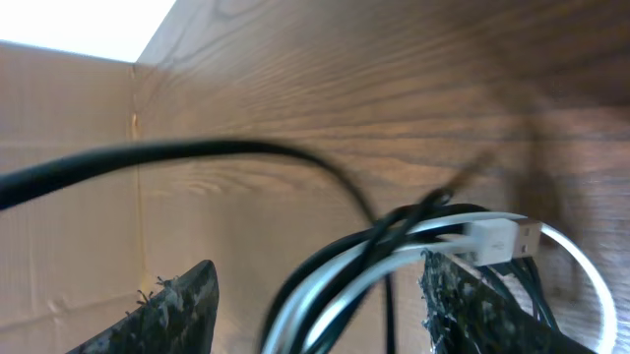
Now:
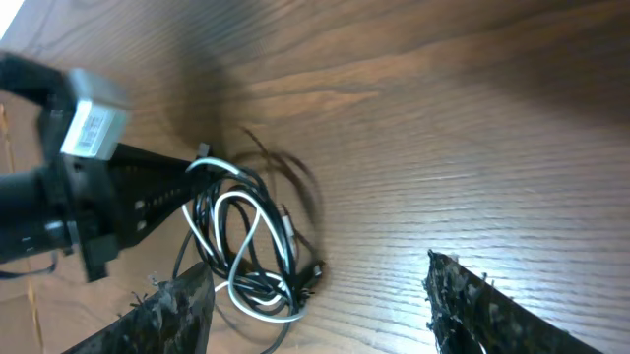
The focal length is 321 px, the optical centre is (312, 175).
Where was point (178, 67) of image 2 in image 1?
[344, 86]
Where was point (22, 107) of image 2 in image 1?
[151, 117]
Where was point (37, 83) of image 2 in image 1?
moved
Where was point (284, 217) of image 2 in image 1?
hidden
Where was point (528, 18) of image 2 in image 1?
out of view
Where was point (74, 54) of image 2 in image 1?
[209, 68]
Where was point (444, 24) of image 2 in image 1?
out of view
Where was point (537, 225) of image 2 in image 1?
out of view
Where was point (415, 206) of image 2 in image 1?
out of view
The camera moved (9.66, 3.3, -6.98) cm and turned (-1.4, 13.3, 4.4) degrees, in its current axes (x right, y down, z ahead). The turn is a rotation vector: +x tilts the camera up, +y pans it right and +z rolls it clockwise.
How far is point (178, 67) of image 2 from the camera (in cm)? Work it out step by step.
Same point in image 1: (344, 86)
Lens distortion: small
With the camera's turn undone = (344, 86) rotated by (1.4, -13.3, -4.4) degrees = (262, 78)
Shift in x = 262 - 178 = 84 px
Pixels from centre = 262 - 312 = -50 px
Depth = (focal length * move right - pixels from centre * move ahead) / shift = (321 * 9.66 - (-50) * (-6.98)) / 84 = (3100.86 - 349) / 84 = 2751.86 / 84 = 32.8 cm
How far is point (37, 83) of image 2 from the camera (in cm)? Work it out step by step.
Same point in image 1: it moved, so can't triangulate
Estimated depth ≈ 18.6 cm
